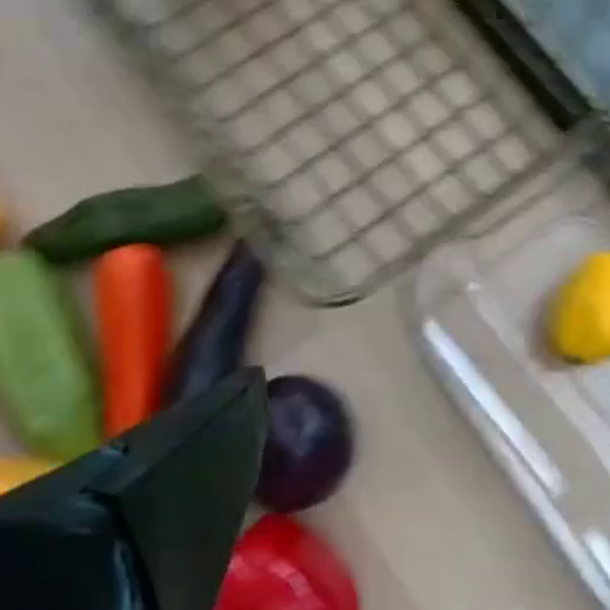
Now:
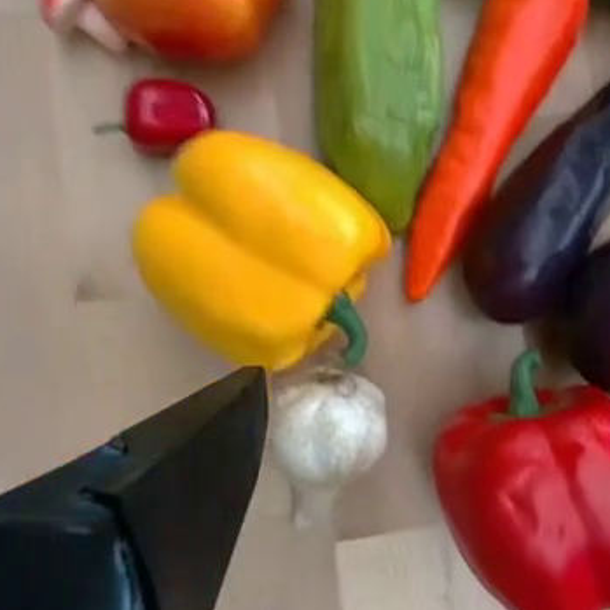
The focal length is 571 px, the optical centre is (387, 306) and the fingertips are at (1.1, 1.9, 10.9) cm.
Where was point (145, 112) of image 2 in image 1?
out of view
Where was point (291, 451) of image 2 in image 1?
out of view
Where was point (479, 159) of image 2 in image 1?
[130, 393]
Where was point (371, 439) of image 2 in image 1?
out of view
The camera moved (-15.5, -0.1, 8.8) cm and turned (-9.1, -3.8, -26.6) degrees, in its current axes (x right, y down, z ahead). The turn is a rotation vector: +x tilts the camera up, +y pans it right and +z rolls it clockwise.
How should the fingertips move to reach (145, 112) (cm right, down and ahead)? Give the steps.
In image 1: out of view, so can't triangulate
Estimated depth ~ 22.0 cm
Right of the camera = (x - centre x) * depth / focal length = (145 - 387) * 22.0 / 571 = -9.3 cm
Down from the camera = (y - centre y) * depth / focal length = (112 - 306) * 22.0 / 571 = -7.5 cm
From the fingertips = (right, down, depth) - fingertips = (-9.3, -7.5, 22.0) - (1.1, 1.9, 10.9) = (-10.4, -9.4, 11.1) cm
Between the fingers? no
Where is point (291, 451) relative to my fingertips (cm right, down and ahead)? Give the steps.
In image 1: out of view, so can't triangulate
Estimated depth ~ 20.5 cm
Right of the camera = (x - centre x) * depth / focal length = (291 - 387) * 20.5 / 571 = -3.4 cm
Down from the camera = (y - centre y) * depth / focal length = (451 - 306) * 20.5 / 571 = 5.2 cm
From the fingertips = (right, down, depth) - fingertips = (-3.4, 5.2, 20.5) - (1.1, 1.9, 10.9) = (-4.5, 3.3, 9.6) cm
Between the fingers? no
